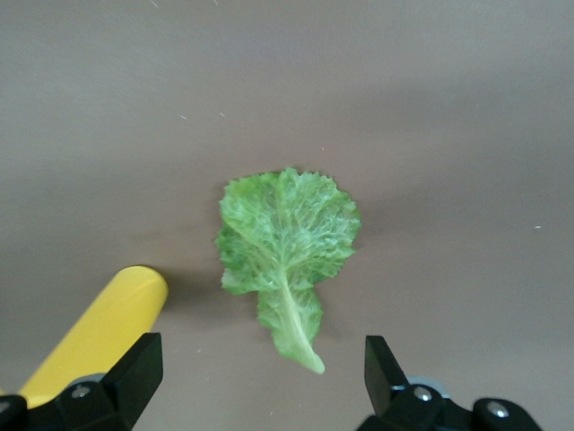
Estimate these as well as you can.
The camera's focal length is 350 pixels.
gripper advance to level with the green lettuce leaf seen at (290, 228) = 11 cm
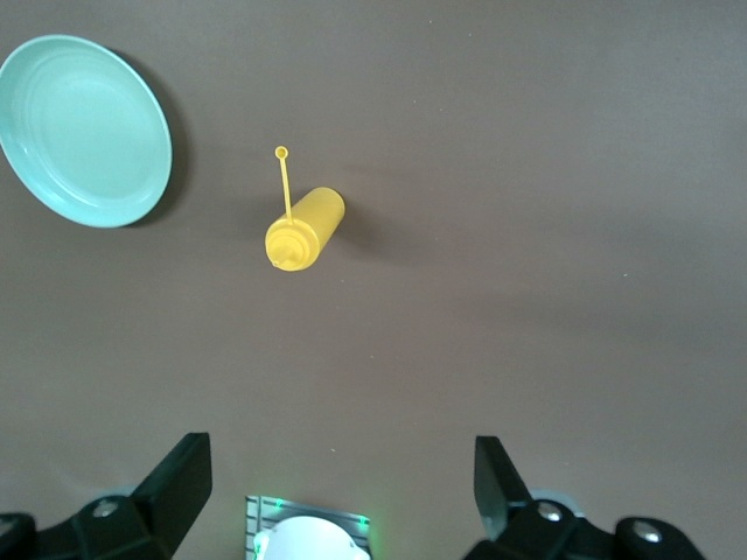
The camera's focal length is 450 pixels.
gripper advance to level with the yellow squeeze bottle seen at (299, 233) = 22 cm
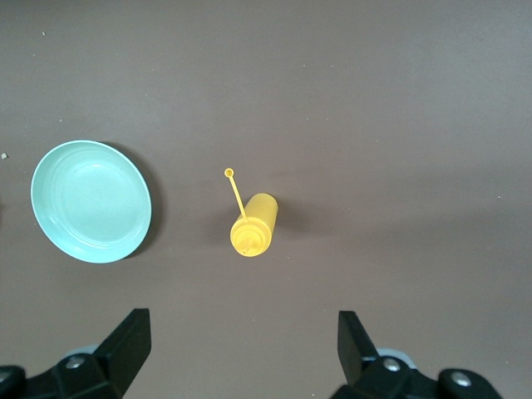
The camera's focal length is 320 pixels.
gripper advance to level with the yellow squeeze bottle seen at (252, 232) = 20 cm
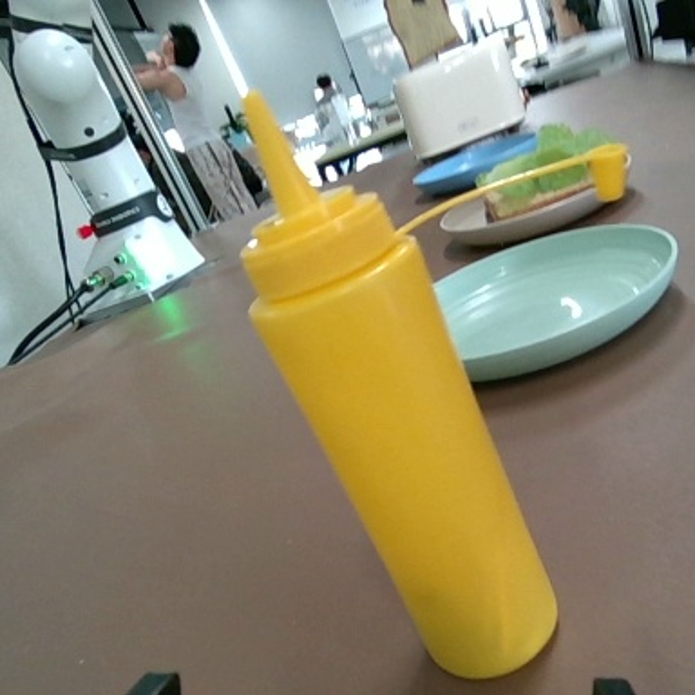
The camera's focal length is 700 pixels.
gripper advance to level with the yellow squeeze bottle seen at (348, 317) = 1 cm
